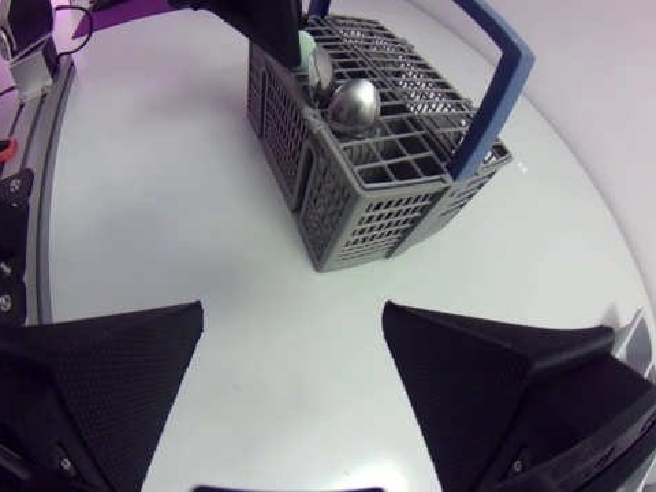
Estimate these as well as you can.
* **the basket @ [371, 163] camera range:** 0.171 m.
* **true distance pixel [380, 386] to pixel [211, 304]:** 0.149 m.
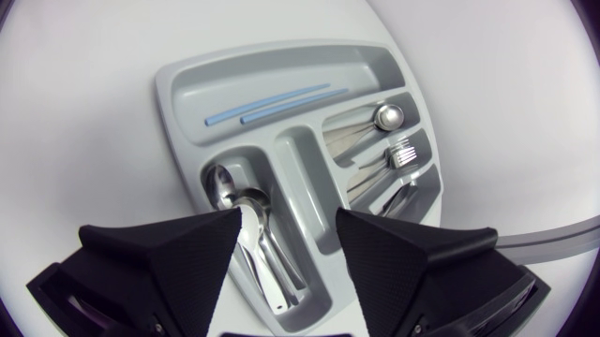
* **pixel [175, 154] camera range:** 0.145 m.
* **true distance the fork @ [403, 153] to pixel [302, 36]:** 0.249 m.
